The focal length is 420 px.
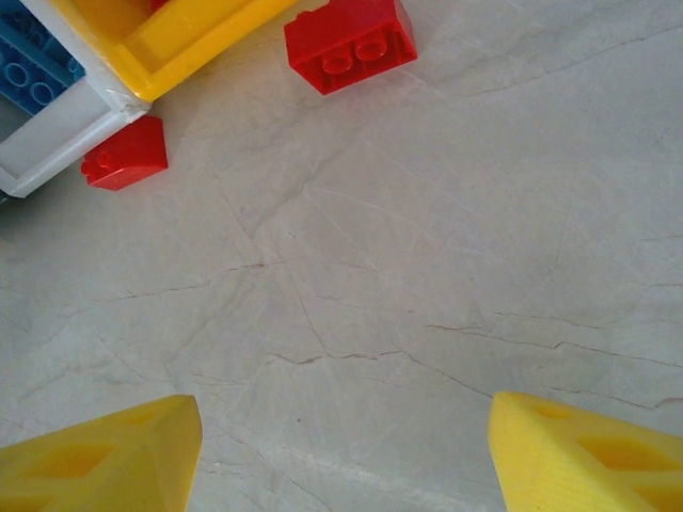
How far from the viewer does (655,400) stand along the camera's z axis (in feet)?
0.464

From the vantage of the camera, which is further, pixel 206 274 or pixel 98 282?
pixel 98 282

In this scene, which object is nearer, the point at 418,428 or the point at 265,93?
the point at 418,428

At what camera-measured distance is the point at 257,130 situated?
0.219 m

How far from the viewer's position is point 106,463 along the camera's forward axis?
0.065 meters

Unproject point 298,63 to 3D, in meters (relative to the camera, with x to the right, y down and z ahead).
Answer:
(-0.016, -0.081, 0.174)

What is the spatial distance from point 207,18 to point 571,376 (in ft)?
0.700

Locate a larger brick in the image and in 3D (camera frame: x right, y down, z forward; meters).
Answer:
(350, 45), at (0.006, -0.090, 0.176)

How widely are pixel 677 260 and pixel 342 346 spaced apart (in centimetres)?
13.0

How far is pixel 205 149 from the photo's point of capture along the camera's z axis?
0.234 metres

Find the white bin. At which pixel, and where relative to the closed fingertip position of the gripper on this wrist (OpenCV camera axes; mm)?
(64, 139), offset (-154, -101, 140)

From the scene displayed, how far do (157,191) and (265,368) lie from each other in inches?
4.93

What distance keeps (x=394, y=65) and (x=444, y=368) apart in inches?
5.26

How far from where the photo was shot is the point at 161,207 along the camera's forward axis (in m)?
0.247

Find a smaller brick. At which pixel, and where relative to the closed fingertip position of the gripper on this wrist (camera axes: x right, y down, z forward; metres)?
[126, 154], offset (-0.121, -0.094, 0.143)

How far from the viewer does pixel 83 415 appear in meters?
0.269

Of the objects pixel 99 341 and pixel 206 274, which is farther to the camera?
pixel 99 341

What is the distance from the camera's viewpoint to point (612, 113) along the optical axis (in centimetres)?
15.1

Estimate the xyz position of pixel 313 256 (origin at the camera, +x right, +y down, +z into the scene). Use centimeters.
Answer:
(-1.1, 0.0, 20.1)

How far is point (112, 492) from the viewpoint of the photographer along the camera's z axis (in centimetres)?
6.0
